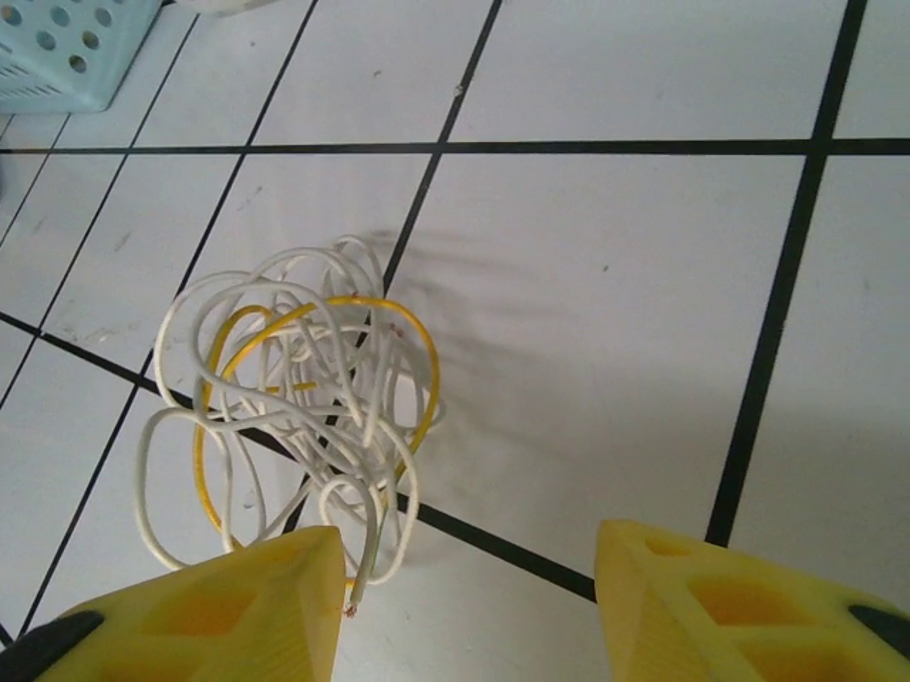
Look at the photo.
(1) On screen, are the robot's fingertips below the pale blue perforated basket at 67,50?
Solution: yes
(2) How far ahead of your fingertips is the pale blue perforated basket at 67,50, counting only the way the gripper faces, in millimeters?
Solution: 258
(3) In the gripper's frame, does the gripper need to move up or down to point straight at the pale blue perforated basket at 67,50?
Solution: up
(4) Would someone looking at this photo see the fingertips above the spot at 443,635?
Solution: yes
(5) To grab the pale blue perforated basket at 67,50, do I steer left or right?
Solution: left
